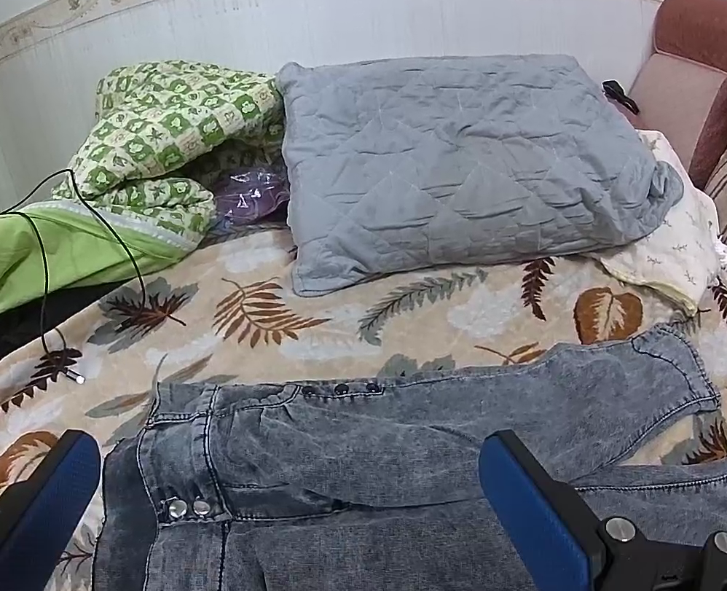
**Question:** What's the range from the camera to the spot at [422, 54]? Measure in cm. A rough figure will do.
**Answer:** 90 cm

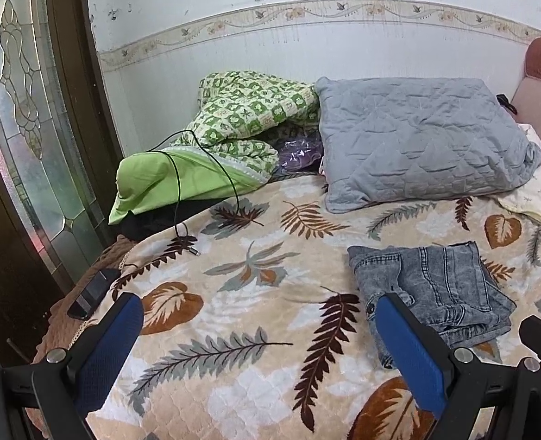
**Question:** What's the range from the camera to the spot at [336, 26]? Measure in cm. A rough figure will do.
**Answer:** 83 cm

